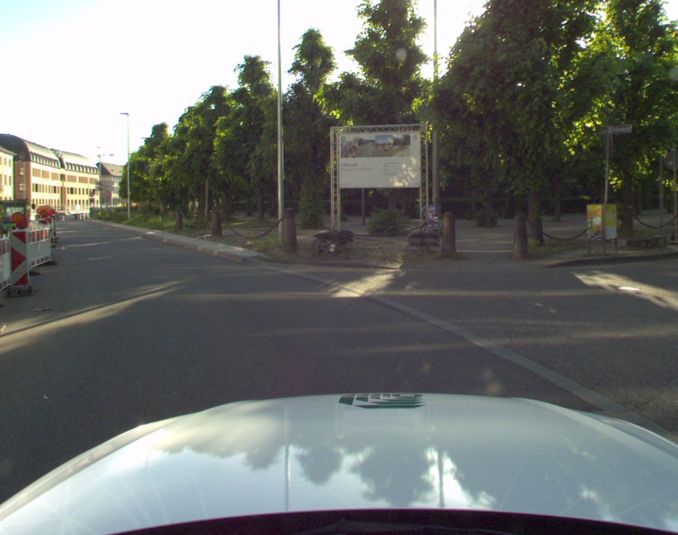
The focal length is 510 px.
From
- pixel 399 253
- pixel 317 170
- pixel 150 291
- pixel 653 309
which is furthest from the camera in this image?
pixel 317 170

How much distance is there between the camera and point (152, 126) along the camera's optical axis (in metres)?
61.3

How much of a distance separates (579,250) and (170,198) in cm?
4989

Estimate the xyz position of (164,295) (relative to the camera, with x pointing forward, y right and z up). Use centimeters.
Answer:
(930, -303, -45)

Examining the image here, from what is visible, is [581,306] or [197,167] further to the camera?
[197,167]

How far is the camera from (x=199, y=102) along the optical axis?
3714 cm

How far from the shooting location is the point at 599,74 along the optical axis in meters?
11.9

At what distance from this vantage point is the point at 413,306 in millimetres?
7363

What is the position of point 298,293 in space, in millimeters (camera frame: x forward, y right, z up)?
(8924, -670, -415)

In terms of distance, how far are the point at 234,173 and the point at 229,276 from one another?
70.5ft

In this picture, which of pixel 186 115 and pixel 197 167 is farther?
pixel 186 115

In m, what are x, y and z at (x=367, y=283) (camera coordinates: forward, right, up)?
(9.68, 0.56, -0.27)

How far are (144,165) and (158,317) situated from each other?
5831cm

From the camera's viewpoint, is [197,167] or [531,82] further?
[197,167]

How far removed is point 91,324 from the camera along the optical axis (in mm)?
7183

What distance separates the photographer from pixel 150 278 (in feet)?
37.8

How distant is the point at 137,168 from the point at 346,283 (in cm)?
5744

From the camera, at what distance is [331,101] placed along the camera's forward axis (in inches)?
781

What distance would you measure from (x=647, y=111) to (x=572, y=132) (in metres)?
7.08

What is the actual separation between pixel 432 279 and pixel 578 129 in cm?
731

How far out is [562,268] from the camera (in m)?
11.1

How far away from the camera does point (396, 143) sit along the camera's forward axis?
13.8 m

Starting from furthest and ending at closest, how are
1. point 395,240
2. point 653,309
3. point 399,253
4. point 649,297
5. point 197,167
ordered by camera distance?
point 197,167, point 395,240, point 399,253, point 649,297, point 653,309
